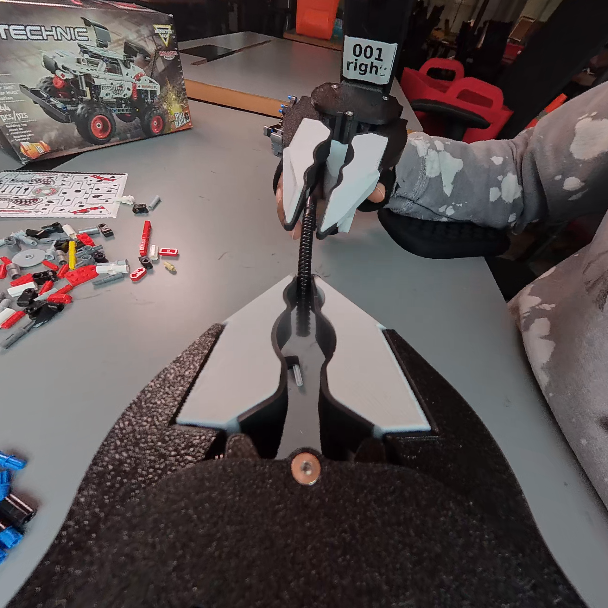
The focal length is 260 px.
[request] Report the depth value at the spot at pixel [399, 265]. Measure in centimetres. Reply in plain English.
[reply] Relative to the camera, the spot at pixel [399, 265] sits at a depth of 31 cm.
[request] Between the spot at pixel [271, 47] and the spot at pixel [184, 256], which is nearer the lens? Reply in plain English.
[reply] The spot at pixel [184, 256] and the spot at pixel [271, 47] differ in depth, and the closer of them is the spot at pixel [184, 256].
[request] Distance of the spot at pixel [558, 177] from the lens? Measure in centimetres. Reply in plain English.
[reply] Seen from the camera, the spot at pixel [558, 177] lies at a depth of 27 cm.
